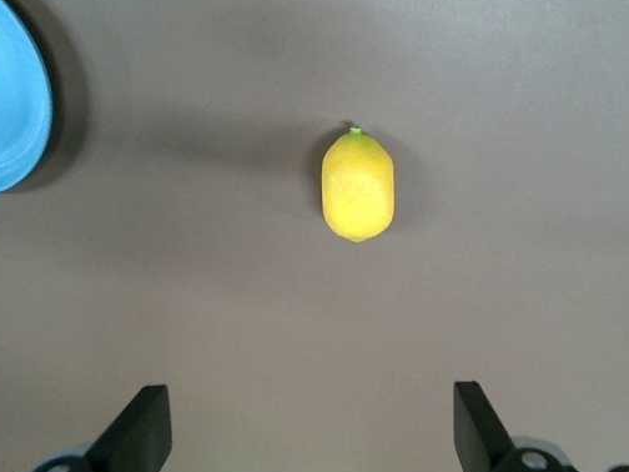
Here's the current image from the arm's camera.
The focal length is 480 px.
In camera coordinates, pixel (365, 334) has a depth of 48.5cm.
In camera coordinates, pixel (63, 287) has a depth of 49.6cm.
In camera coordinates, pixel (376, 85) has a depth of 37.6cm.
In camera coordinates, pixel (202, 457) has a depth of 58.8cm.
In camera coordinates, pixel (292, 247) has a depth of 44.9cm.
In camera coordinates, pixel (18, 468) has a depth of 62.9cm.
